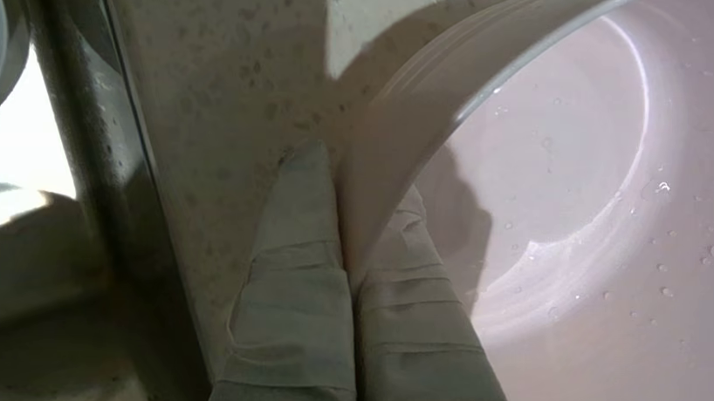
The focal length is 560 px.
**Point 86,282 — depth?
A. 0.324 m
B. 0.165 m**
A

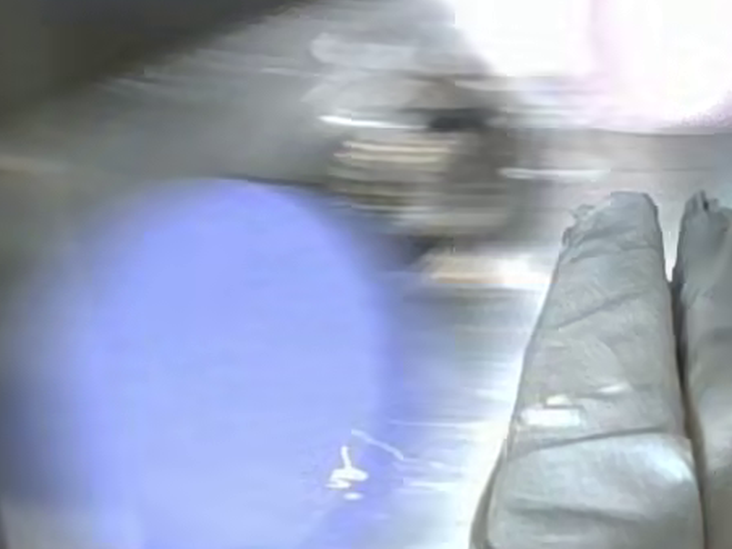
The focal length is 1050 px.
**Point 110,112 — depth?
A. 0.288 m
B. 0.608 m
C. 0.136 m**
B

